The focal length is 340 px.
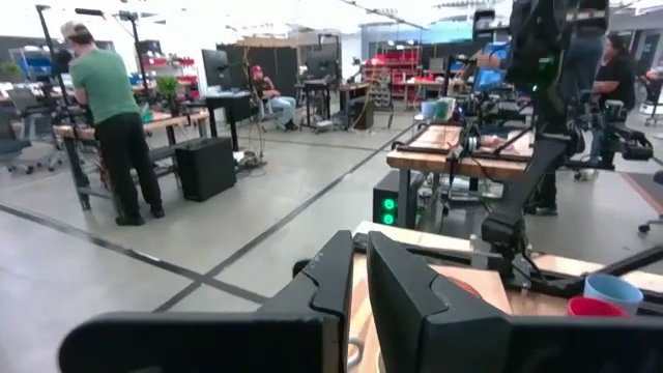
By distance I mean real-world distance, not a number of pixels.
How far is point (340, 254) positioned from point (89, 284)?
9.178 feet

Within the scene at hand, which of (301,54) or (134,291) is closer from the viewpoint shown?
(134,291)

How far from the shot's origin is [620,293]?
1.943 feet

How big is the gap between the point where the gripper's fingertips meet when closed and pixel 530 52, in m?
0.58

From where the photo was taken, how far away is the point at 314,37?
18.988 ft

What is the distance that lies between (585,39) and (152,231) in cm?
317.5

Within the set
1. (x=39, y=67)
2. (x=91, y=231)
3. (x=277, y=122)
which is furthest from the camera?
(x=277, y=122)

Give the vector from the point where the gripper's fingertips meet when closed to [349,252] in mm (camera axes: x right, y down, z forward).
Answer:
(-6, -3, -22)

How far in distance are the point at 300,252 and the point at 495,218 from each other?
1.96 m

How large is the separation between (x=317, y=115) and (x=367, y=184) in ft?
10.55

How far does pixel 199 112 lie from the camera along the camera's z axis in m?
3.77

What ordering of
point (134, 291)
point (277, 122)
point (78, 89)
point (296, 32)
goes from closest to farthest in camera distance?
point (134, 291)
point (78, 89)
point (296, 32)
point (277, 122)

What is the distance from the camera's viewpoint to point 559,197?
3352 millimetres

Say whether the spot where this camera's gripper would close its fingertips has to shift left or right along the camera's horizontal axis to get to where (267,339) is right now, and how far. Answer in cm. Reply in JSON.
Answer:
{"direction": "left", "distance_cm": 1.7}

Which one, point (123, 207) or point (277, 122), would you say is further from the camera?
point (277, 122)

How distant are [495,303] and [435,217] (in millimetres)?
2323

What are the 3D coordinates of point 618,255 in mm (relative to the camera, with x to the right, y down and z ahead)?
(2033, 471, 2365)

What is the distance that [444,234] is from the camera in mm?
2499

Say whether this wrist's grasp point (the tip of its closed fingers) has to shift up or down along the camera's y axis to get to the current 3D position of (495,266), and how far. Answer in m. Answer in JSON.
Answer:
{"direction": "down", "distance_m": 0.159}

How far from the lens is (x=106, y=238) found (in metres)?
2.83

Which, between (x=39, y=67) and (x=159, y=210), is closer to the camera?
(x=159, y=210)

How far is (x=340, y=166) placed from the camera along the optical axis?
458.0 centimetres

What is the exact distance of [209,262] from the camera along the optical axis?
2.46 m

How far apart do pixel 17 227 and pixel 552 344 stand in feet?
13.85

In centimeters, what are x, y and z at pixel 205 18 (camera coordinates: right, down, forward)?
(-197.4, -264.1, 513.7)

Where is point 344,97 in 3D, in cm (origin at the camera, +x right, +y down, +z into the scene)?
(20.0, -169.6, 623.2)

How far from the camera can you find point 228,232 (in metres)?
2.89
